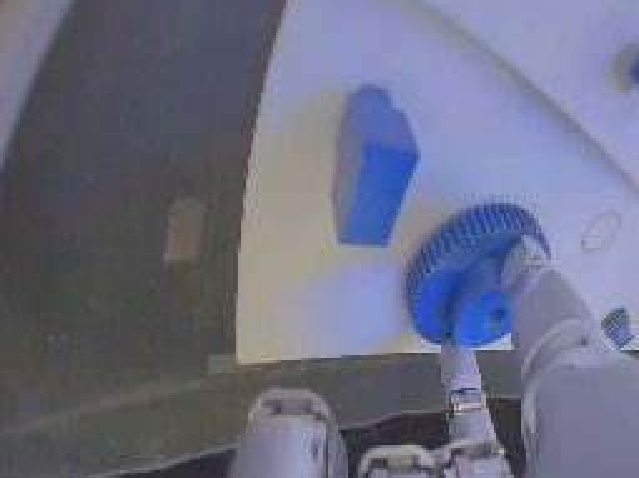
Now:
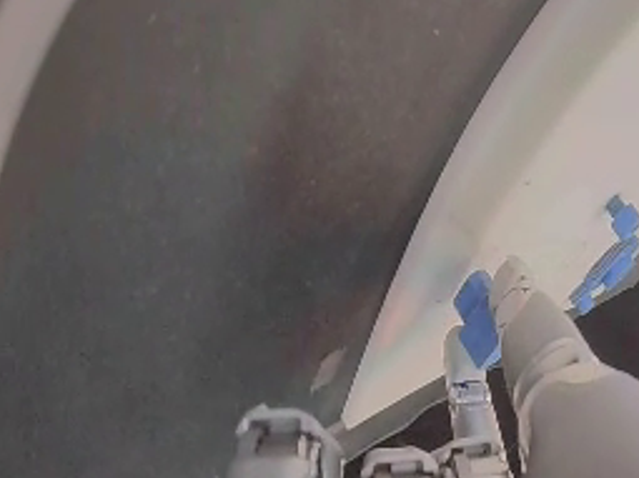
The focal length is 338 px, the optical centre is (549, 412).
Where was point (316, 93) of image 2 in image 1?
moved
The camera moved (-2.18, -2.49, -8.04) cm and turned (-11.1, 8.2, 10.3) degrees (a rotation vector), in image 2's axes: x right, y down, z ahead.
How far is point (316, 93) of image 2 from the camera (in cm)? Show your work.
Match in image 1: it moved, so can't triangulate
Depth by eye ≈ 3.9 cm
